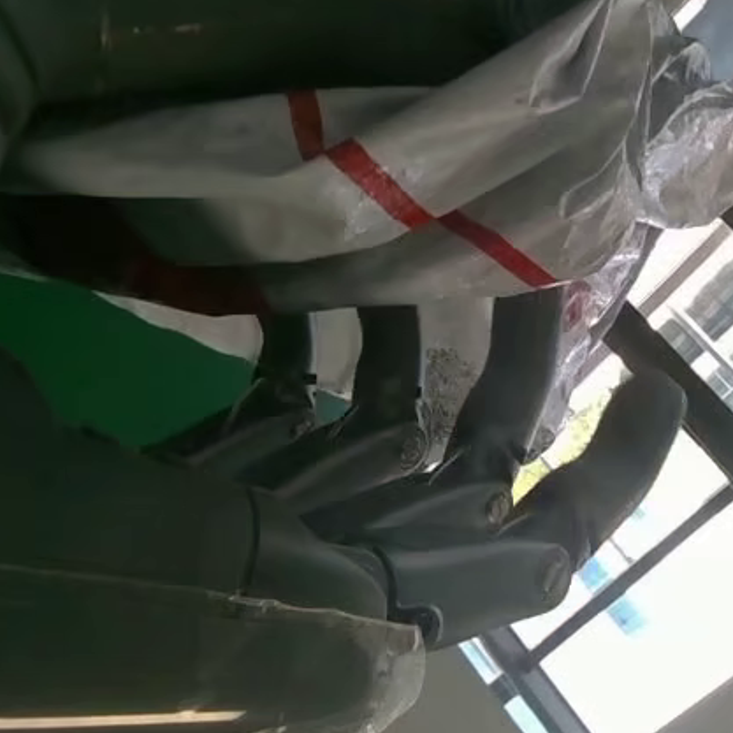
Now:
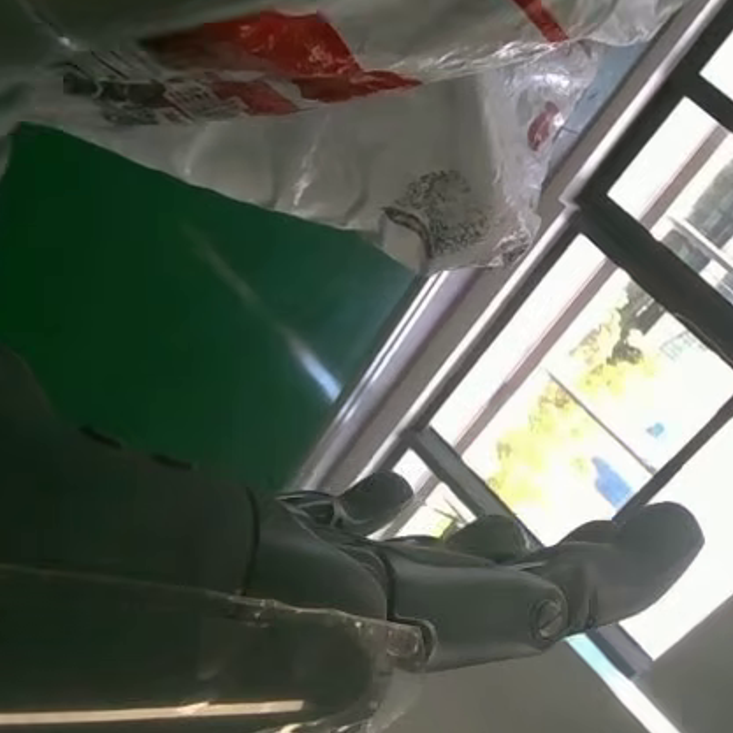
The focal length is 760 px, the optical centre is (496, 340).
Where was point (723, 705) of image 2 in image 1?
out of view
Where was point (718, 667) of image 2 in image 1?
out of view
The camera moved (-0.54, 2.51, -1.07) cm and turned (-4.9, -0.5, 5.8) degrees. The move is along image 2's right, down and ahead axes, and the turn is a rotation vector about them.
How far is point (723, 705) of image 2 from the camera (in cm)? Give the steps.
Match in image 1: out of view, so can't triangulate
Depth ≈ 295.3 cm
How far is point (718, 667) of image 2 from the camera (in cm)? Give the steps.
Match in image 1: out of view, so can't triangulate
Depth ≈ 296.2 cm
